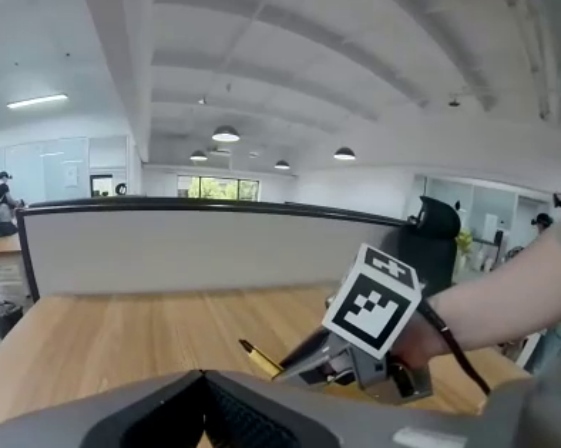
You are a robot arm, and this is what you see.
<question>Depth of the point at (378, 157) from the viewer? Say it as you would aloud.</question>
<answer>Six hundred sixty-eight centimetres</answer>
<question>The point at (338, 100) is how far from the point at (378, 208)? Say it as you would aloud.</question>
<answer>Three hundred sixteen centimetres</answer>
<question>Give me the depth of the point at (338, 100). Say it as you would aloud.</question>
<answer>Five hundred fifty-three centimetres</answer>
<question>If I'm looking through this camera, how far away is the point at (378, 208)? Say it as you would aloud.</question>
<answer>Six hundred sixty-nine centimetres</answer>
